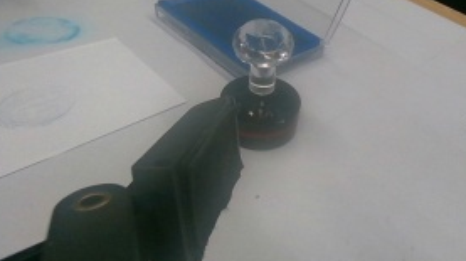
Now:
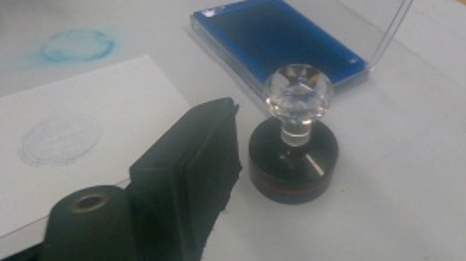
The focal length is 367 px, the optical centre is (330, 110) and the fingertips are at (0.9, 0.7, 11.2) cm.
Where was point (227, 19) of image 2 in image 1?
[191, 6]
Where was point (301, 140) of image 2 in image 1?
[267, 90]
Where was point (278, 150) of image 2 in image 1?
[250, 109]
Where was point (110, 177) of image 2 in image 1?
[87, 136]
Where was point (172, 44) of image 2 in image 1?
[138, 29]
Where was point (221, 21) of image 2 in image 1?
[185, 7]
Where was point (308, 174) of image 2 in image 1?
[275, 122]
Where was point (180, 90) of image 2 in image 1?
[151, 66]
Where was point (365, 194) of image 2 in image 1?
[328, 141]
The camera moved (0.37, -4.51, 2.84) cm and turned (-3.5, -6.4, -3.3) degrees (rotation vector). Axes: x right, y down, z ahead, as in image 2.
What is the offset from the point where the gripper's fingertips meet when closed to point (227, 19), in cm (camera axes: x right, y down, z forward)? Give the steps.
Match in image 1: (191, 6)
Lens distortion: small
Corrected for the turn = (191, 6) rotated by (3.5, 6.4, 3.3) degrees = (241, -21)
Parallax in y = -21 − 19 = -40 px
Pixels from centre = -21 − 110 = -131 px
Depth = (focal length × move down − pixels from centre × move ahead) / parallax = (367 × (-4.51) − (-131) × 2.84) / (-40) = (-1655.17 − (-372.04)) / (-40) = -1283.13 / (-40) = 32.1 cm
Right of the camera = (x − centre x) × depth / focal length = (227 − 330) × 32.1 / 367 = -9.0 cm
Down from the camera = (y − centre y) × depth / focal length = (19 − 110) × 32.1 / 367 = -8.0 cm
Offset = (right, down, depth) − fingertips = (-9.0, -8.0, 32.1) − (0.9, 0.7, 11.2) = (-9.9, -8.7, 20.9) cm
Would the fingertips close on that exact spot? no
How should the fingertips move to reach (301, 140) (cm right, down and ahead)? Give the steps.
Match in image 1: (267, 90)
Lens distortion: small
Corrected for the turn = (267, 90) rotated by (3.5, 6.4, 3.3) degrees = (310, 65)
Parallax in y = 65 − 140 = -75 px
Pixels from centre = 65 − 110 = -45 px
Depth = (focal length × move down − pixels from centre × move ahead) / parallax = (367 × (-4.51) − (-45) × 2.84) / (-75) = (-1655.17 − (-127.8)) / (-75) = -1527.37 / (-75) = 20.4 cm
Right of the camera = (x − centre x) × depth / focal length = (301 − 330) × 20.4 / 367 = -1.6 cm
Down from the camera = (y − centre y) × depth / focal length = (140 − 110) × 20.4 / 367 = 1.7 cm
Offset = (right, down, depth) − fingertips = (-1.6, 1.7, 20.4) − (0.9, 0.7, 11.2) = (-2.5, 1.0, 9.2) cm
Would the fingertips close on that exact spot? no
